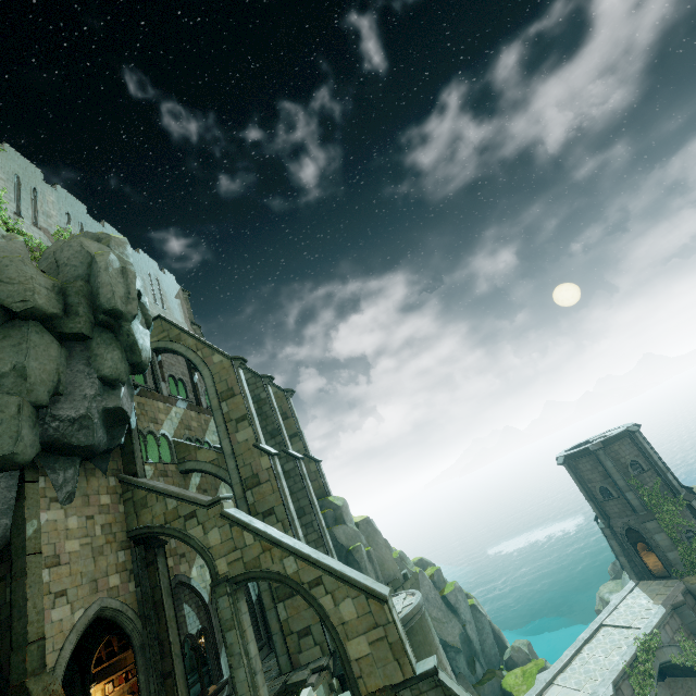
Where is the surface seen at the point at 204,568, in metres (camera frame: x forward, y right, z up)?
(18.33, -7.53, -11.60)

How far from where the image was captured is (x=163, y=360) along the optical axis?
80.7 feet

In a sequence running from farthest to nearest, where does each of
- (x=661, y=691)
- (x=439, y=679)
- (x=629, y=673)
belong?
(x=661, y=691) > (x=629, y=673) > (x=439, y=679)

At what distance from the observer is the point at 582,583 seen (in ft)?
216

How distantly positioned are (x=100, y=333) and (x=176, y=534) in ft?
30.8

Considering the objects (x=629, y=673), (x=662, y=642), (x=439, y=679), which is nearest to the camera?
(x=439, y=679)

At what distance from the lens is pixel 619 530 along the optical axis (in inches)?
1082

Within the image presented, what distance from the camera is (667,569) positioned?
997 inches

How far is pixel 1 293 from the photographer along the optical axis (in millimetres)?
13273

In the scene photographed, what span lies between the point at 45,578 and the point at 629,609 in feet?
109

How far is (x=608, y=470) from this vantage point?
2766 cm

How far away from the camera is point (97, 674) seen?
48.9 ft

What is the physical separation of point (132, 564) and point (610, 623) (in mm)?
29362

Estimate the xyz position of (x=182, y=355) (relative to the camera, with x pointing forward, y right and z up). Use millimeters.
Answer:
(22703, -10819, -461)

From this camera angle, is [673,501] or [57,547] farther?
[673,501]

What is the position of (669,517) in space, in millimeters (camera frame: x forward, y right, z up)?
(25562, 23605, -12422)

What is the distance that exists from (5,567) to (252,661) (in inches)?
347

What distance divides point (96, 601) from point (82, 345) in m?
10.00

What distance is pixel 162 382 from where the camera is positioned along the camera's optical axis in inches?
889

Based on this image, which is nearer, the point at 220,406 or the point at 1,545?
the point at 1,545

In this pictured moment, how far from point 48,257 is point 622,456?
41.1 meters

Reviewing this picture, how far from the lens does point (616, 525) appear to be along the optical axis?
27.7m
